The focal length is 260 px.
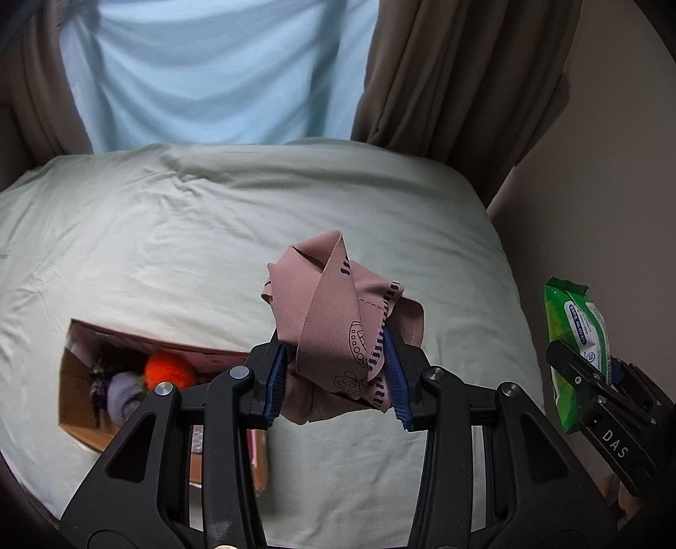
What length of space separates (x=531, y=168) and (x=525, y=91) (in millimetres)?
238

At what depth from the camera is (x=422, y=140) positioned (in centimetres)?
68.0

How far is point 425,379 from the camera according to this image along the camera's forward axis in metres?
0.072

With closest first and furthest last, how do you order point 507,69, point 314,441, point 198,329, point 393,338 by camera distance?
point 393,338 < point 314,441 < point 198,329 < point 507,69

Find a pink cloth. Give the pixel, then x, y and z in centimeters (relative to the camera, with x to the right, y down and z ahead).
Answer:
(338, 330), at (0.0, 2.6, 9.4)

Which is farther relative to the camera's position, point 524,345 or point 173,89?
point 173,89

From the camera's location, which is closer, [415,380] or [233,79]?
[415,380]

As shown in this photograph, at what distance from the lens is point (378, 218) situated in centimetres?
53.4

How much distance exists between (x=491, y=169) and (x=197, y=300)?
0.875 metres

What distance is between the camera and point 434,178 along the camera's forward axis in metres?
0.601

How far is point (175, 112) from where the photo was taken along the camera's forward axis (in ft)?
2.254

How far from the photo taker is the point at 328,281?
105 millimetres

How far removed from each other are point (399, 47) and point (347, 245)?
46.9cm

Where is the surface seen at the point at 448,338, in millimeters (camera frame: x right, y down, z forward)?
(189, 133, 405)

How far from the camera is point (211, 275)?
408 mm

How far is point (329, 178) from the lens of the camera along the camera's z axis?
0.558m

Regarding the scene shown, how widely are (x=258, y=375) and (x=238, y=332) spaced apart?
0.321m

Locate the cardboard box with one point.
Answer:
(80, 422)

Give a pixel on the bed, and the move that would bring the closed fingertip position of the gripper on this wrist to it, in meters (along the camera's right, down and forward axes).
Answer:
(168, 236), offset (-0.333, -0.082, 0.306)

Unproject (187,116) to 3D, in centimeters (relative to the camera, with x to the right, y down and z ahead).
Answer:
(-53.3, -51.2, 71.3)
